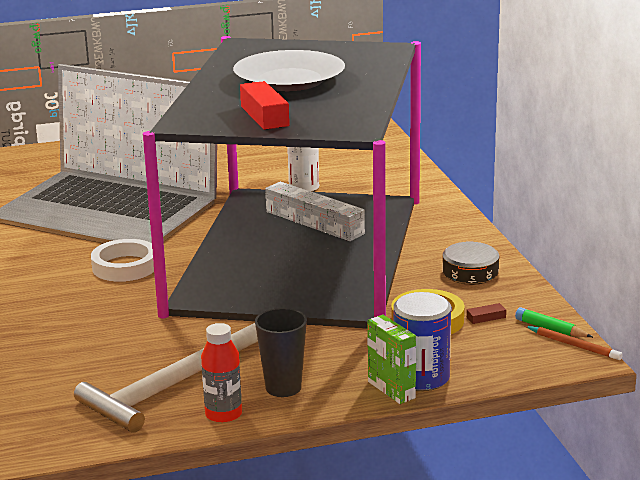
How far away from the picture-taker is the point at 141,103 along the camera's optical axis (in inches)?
91.54

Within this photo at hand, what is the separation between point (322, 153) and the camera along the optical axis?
8.270 feet

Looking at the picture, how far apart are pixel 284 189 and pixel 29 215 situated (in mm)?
430

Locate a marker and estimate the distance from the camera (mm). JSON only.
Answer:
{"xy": [577, 342], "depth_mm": 1840}

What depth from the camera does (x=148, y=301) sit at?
1998mm

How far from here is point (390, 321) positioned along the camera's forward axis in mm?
1731

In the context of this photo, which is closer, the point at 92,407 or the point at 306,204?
the point at 92,407

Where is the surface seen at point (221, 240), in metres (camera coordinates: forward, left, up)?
(2.157, 0.157, -0.001)

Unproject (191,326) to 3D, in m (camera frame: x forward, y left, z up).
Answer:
(1.925, 0.182, -0.123)

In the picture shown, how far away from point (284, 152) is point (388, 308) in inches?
25.52

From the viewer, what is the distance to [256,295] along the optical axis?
1982mm

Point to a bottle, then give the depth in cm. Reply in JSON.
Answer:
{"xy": [221, 375], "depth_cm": 166.8}

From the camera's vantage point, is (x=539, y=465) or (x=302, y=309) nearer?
(x=302, y=309)

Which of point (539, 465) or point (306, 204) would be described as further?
point (539, 465)

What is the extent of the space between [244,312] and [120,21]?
846 mm

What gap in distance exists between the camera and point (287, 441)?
1678 millimetres

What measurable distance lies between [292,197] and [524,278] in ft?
1.335

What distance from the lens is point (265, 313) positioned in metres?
1.747

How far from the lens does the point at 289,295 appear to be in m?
1.980
